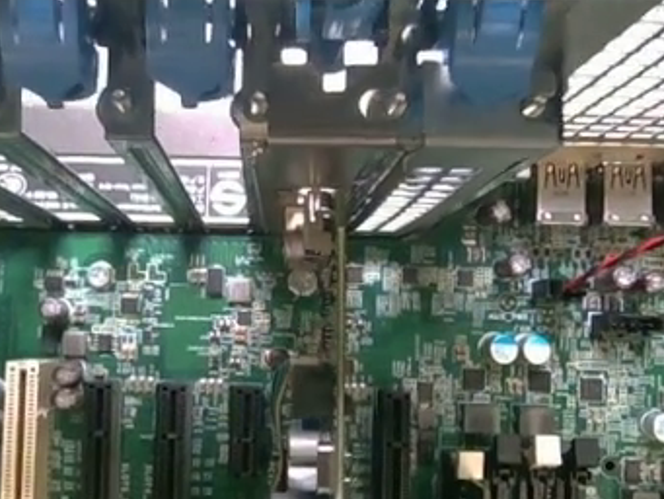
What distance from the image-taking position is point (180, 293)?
22.0 cm

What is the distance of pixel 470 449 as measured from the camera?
221mm

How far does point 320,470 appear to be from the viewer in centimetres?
14.9

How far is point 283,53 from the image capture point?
11.5cm

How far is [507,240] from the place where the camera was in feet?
0.751

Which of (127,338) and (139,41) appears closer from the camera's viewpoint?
(139,41)

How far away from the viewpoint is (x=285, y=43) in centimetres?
11.5

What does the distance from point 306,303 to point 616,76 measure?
10.5 centimetres

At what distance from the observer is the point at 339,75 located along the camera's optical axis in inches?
4.61

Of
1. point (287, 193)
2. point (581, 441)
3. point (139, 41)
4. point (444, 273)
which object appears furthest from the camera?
point (444, 273)

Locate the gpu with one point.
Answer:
[308,384]

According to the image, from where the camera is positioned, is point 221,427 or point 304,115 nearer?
point 304,115

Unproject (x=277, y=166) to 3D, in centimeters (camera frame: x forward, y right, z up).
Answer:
(13.0, -0.9, 1.4)

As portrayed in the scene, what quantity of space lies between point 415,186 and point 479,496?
0.090 m

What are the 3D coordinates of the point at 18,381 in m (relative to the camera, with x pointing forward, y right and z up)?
(0.199, -0.085, -0.036)

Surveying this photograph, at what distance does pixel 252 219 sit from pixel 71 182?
0.061m

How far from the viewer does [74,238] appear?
218mm
